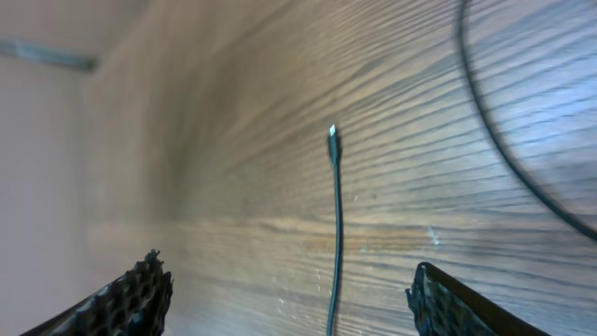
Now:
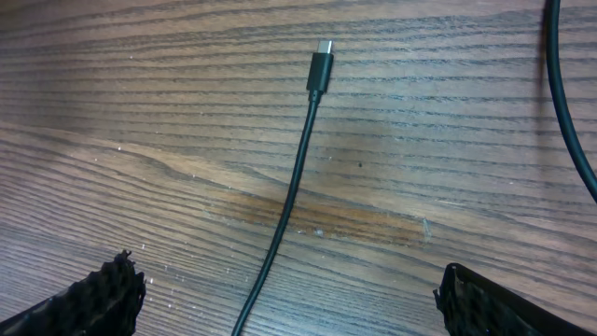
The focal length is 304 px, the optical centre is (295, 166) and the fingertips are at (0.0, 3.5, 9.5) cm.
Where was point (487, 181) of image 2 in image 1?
[466, 186]
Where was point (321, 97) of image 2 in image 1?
[340, 160]
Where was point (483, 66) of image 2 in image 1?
[433, 104]
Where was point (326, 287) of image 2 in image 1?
[378, 291]
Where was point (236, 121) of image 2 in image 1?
[301, 190]
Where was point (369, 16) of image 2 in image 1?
[352, 100]
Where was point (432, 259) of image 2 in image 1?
[445, 257]
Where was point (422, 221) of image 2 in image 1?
[428, 228]
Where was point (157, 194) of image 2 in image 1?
[273, 246]
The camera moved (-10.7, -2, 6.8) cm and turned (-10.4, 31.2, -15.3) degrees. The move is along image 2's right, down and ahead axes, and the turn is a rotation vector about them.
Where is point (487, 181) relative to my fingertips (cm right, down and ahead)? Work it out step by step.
Same point in image 1: (466, 186)
Lens distortion: small
With the camera's turn undone = (466, 186) rotated by (10.4, -31.2, 15.3) degrees = (284, 149)
Shift in x = 284 - 487 = -203 px
Pixels from centre = 284 - 295 = -11 px
Depth = (focal length · move right - pixels from centre · move ahead) / shift = (304 · (-10.7) - (-11) · 6.8) / (-203) = (-3252.8 - (-74.8)) / (-203) = -3178 / (-203) = 15.7 cm
Right of the camera = (x - centre x) · depth / focal length = (487 - 295) · 15.7 / 304 = 9.9 cm
Down from the camera = (y - centre y) · depth / focal length = (181 - 166) · 15.7 / 304 = 0.8 cm
Offset = (right, down, depth) - fingertips = (9.9, 0.8, 15.7) - (0.0, 3.5, 9.5) = (9.9, -2.7, 6.2) cm
If I closed now, would that point be between the fingertips? no
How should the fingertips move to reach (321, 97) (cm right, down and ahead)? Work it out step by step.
Same point in image 1: (340, 160)
Lens distortion: small
With the camera's turn undone = (340, 160) rotated by (10.4, -31.2, 15.3) degrees = (176, 90)
Shift in x = 176 - 321 = -145 px
Pixels from centre = 176 - 295 = -119 px
Depth = (focal length · move right - pixels from centre · move ahead) / shift = (304 · (-10.7) - (-119) · 6.8) / (-145) = (-3252.8 - (-809.2)) / (-145) = -2443.6 / (-145) = 16.9 cm
Right of the camera = (x - centre x) · depth / focal length = (321 - 295) · 16.9 / 304 = 1.4 cm
Down from the camera = (y - centre y) · depth / focal length = (97 - 166) · 16.9 / 304 = -3.8 cm
Offset = (right, down, depth) - fingertips = (1.4, -3.8, 16.9) - (0.0, 3.5, 9.5) = (1.4, -7.3, 7.4) cm
If I closed now, would that point be between the fingertips? no
